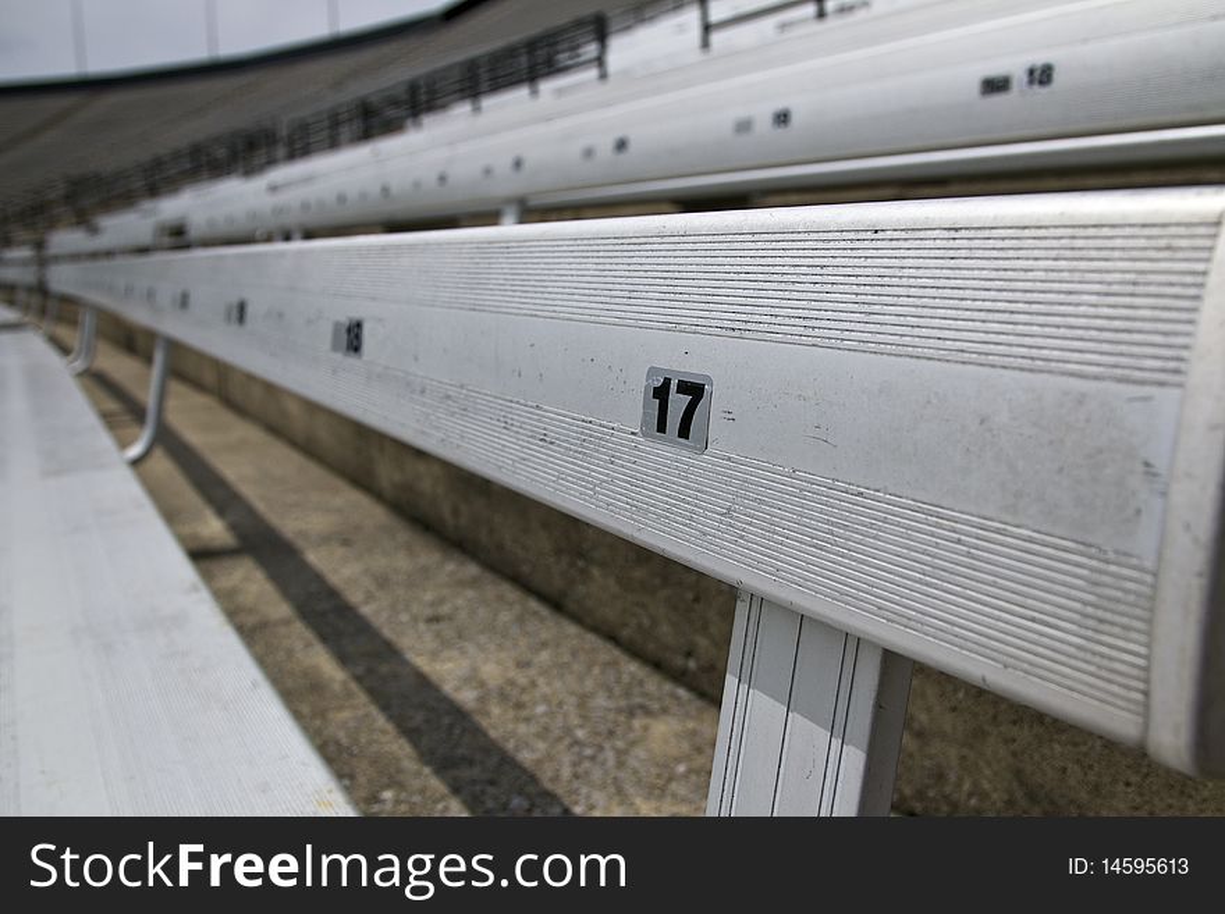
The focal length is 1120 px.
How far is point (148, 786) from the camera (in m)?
0.879
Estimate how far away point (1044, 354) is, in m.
0.570
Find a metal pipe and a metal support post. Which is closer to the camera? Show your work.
Metal pipe: at (153, 404), depth: about 221.6 cm
Metal support post: at (806, 719), depth: about 67.8 cm
Depths: 67.8 < 221.6
Closer: metal support post
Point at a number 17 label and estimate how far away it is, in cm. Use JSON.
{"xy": [677, 408], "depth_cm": 70.3}
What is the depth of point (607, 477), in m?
0.753
